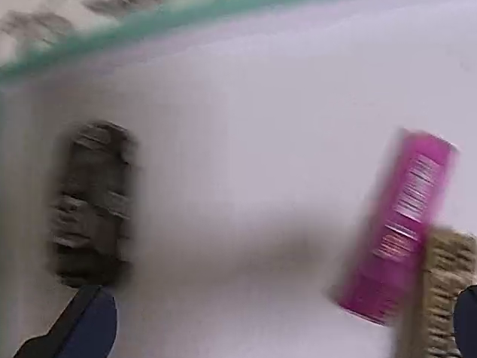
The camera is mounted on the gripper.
Not the length, the width: how wide is the purple tube?
approx. 2.2 cm
Please tell me the depth of the purple tube as seen from the camera.
approx. 16.6 cm
